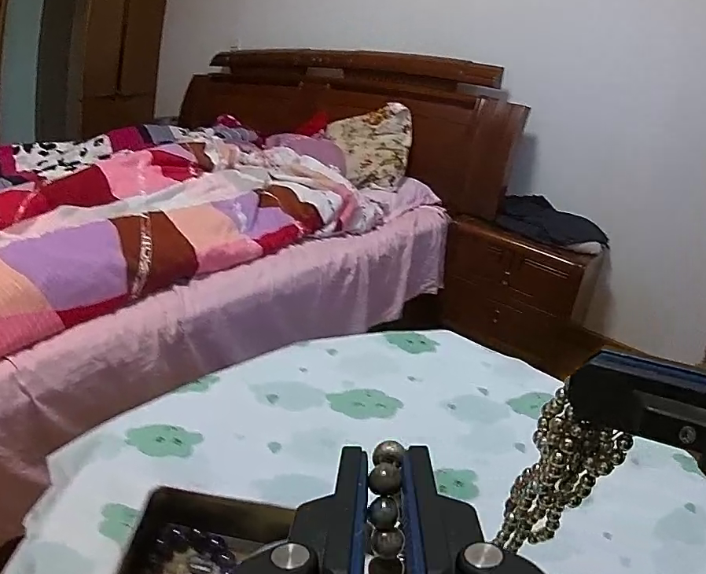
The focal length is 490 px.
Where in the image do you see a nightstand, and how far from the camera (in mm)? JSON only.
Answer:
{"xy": [524, 274], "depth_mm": 1612}

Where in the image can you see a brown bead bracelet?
(387,522)

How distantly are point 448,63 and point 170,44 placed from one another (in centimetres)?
228.3

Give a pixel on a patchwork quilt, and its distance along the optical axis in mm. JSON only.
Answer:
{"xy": [100, 259], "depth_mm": 842}

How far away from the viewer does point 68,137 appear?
279.5 centimetres

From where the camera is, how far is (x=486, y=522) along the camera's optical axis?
329 millimetres

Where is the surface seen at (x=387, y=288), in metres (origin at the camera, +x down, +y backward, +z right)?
(0.004, -1.511, 0.106)

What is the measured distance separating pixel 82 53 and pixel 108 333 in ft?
9.12

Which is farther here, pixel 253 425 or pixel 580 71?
pixel 580 71

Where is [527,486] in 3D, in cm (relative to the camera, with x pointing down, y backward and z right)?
(6.1, -13.3, 5.4)

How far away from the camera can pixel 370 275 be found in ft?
4.67

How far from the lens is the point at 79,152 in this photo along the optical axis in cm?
183.2

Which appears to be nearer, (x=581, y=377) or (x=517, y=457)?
(x=581, y=377)

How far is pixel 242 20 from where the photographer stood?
2613mm

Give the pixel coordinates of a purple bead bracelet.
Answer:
[193, 542]

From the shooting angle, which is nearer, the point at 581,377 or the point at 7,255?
the point at 581,377

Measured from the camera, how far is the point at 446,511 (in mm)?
91

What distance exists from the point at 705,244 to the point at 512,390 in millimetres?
1581

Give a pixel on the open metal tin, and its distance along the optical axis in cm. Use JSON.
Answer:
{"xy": [170, 502], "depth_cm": 27.6}

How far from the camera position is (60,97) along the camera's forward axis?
2801 millimetres

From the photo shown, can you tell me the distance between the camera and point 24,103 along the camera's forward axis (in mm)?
2986

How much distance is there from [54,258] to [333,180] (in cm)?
91.9
